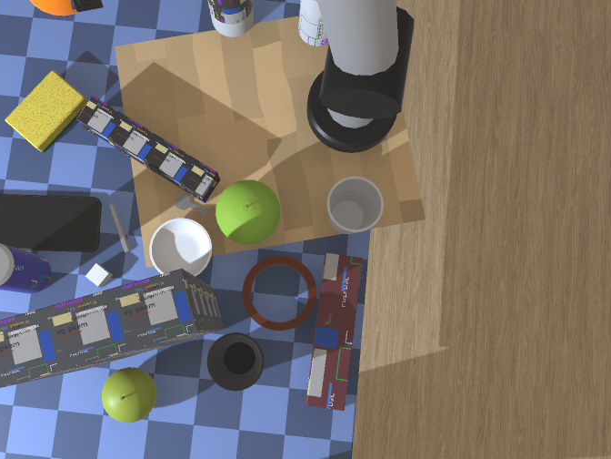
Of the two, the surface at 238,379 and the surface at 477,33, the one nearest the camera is the surface at 238,379.
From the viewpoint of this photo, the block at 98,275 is 83.4 centimeters away.
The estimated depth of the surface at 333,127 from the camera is 86.4 centimeters.
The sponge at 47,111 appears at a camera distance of 85.8 centimeters.
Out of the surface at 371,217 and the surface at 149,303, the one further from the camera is the surface at 371,217.
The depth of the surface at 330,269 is 83.5 centimeters.
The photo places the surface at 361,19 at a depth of 57.3 centimeters.
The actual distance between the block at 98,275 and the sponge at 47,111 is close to 23.4 centimeters.
